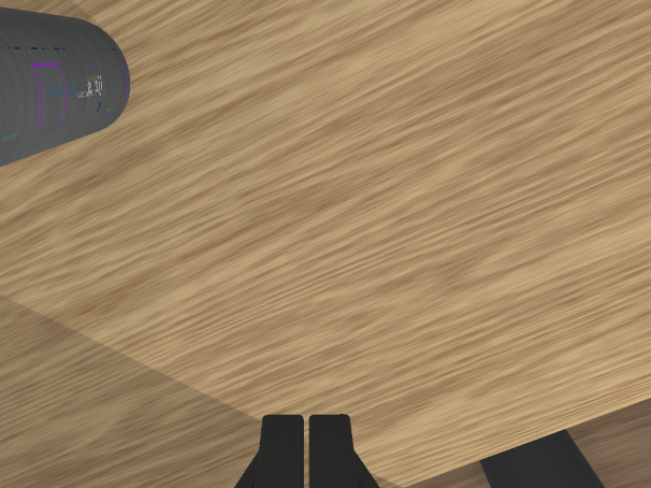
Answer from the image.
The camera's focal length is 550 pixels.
### Of the can and the point at (60, 472), which is nearer to your fingertips? Reply in plain English.
The can is the closer one.

### my fingertips and the point at (279, 207), less than 20 in apart? Answer yes or no.
yes

### How far must the arm move sideways so the gripper is aligned with the point at (152, 267)? A rough figure will do. Reply in plain English.
Approximately 3 in left.

